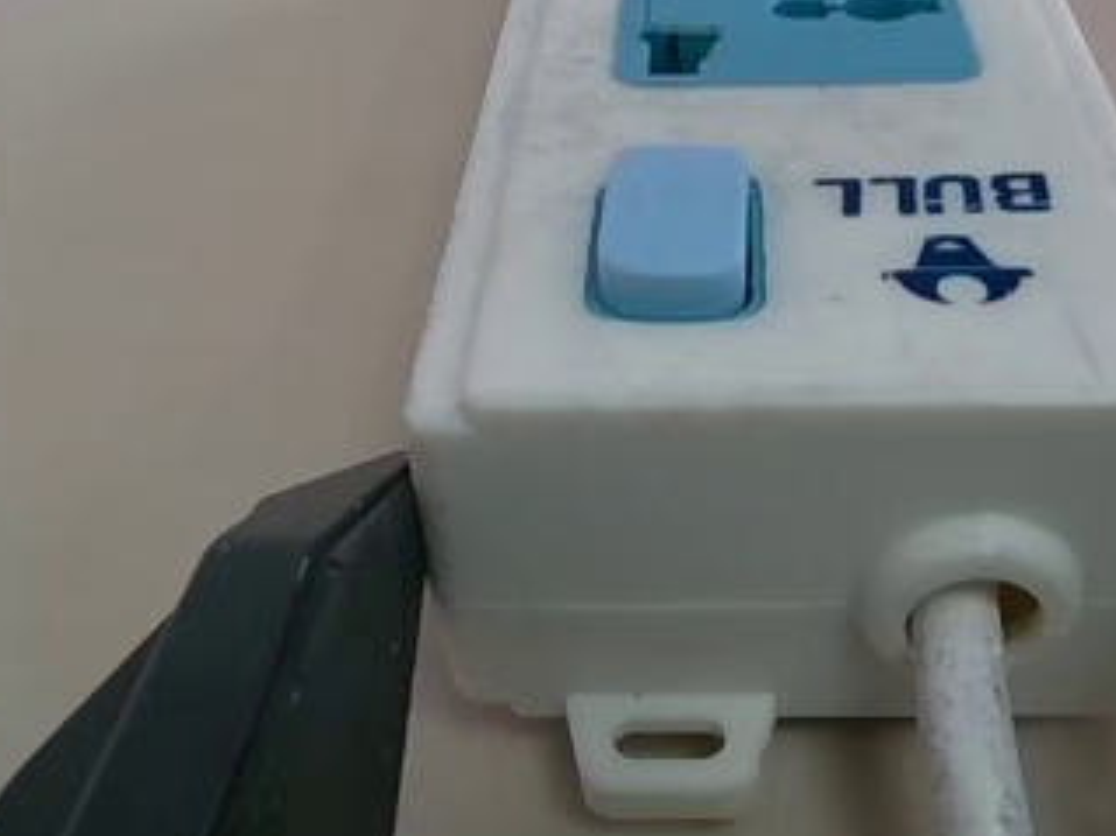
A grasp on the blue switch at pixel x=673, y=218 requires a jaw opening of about 1.1 cm.
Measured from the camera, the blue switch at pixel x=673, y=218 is 9.8 cm away.
